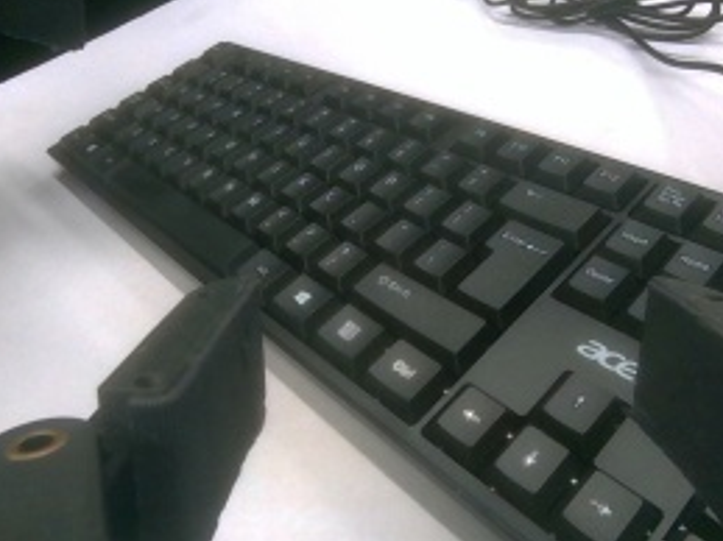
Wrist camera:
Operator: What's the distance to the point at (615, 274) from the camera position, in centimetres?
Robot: around 17.2 centimetres
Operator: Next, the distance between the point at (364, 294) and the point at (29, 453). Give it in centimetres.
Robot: around 13.6 centimetres
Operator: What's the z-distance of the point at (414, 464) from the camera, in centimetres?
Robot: around 16.9 centimetres
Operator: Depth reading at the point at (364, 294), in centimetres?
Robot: around 19.4 centimetres
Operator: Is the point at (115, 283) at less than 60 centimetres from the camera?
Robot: yes
